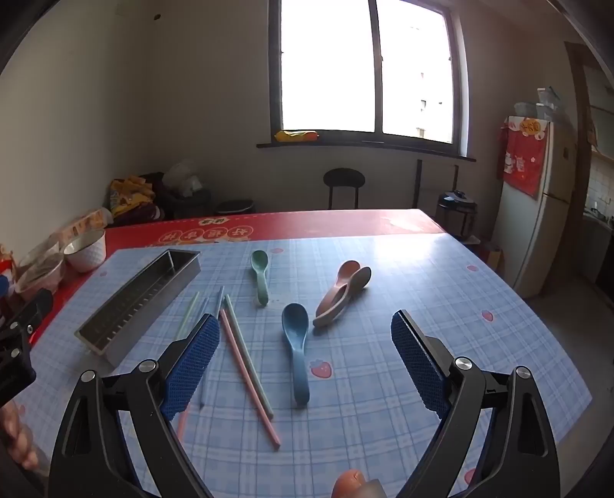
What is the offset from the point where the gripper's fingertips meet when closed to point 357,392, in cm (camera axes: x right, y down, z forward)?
(6.0, 11.7, 9.7)

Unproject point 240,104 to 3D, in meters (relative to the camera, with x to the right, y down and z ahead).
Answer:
(-0.365, -0.884, 1.161)

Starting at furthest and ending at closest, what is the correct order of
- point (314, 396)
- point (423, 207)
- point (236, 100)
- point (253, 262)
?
point (423, 207)
point (236, 100)
point (253, 262)
point (314, 396)

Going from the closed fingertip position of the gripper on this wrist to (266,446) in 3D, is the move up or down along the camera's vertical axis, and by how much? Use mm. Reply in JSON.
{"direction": "down", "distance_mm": 149}

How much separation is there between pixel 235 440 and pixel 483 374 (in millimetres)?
227

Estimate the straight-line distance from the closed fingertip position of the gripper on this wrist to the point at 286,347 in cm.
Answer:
18.4

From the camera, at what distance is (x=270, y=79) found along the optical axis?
1124 mm

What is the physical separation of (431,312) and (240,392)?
29.9 cm

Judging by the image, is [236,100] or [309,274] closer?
[309,274]

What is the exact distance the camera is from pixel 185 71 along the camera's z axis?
3.291 ft

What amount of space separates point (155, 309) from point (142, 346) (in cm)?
7.0

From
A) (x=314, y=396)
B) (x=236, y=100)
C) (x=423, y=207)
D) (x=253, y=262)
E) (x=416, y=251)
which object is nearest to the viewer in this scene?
(x=314, y=396)

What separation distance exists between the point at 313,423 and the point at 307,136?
136.5cm

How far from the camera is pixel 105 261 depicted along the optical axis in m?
0.498

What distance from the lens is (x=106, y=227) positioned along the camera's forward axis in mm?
755

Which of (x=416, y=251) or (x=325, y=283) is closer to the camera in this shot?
(x=325, y=283)

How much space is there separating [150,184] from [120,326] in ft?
3.306

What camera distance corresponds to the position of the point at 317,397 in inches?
8.88

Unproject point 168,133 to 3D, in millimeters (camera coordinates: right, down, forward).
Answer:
(-845, -767, 1175)

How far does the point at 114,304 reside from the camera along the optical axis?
0.310 meters

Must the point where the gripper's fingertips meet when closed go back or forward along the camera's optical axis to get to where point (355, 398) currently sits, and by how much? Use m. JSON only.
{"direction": "forward", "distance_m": 0.091}

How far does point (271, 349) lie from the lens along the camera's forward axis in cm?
28.8

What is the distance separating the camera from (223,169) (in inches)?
52.22

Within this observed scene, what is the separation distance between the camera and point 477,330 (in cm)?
27.9

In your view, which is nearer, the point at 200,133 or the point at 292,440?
the point at 292,440

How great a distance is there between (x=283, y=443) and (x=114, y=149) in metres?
1.442

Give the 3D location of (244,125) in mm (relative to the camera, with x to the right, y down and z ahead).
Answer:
(-343, -761, 1222)
